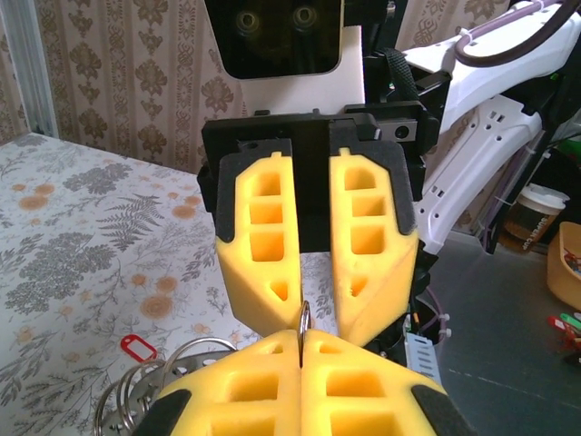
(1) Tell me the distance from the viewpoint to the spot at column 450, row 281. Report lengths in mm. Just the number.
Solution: 636
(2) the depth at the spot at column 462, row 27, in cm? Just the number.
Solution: 59.1
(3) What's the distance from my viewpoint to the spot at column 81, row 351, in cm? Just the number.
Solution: 39.5
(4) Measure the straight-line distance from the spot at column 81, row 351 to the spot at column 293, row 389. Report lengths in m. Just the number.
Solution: 0.425
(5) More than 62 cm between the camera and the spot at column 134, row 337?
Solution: nope
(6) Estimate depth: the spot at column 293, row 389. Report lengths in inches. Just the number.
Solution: 2.5
